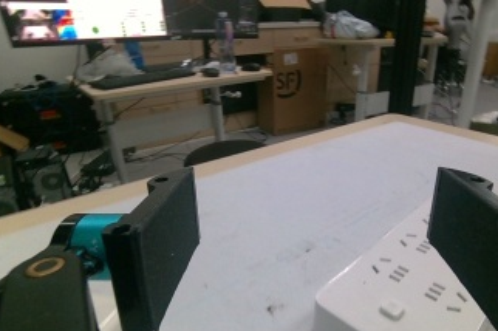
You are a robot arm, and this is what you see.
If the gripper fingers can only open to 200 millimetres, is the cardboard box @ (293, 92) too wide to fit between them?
Yep.
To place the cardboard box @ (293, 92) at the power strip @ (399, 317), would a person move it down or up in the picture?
Down.
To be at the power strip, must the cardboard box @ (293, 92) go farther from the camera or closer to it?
Closer.
